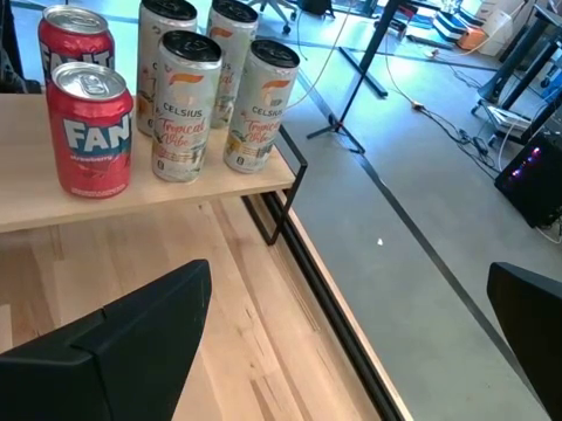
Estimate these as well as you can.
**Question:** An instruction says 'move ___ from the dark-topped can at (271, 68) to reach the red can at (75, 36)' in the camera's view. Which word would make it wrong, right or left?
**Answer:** right

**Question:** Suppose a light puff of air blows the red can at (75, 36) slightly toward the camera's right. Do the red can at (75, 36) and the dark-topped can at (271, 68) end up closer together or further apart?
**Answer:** closer together

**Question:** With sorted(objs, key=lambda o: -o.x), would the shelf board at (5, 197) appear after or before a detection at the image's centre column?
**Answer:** after

